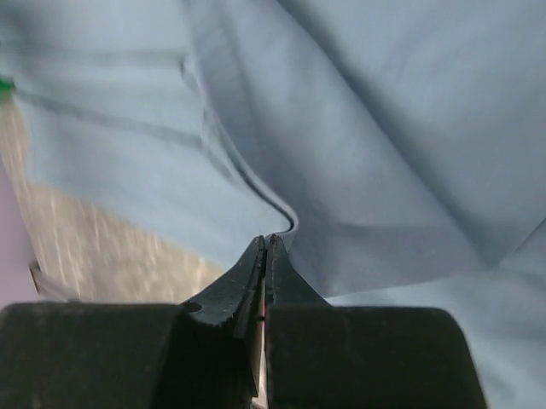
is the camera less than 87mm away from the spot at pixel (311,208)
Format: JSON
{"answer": false}
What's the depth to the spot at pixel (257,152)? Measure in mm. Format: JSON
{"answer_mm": 218}
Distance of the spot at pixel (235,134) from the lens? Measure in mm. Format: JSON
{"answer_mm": 221}
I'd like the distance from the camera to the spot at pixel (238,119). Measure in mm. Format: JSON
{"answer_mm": 218}
